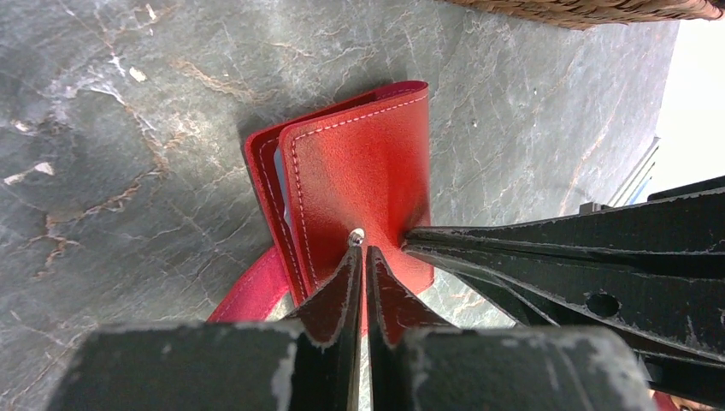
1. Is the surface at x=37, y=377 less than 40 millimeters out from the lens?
No
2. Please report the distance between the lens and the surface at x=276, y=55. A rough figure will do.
About 118 millimeters
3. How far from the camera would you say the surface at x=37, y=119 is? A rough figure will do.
About 84 millimeters
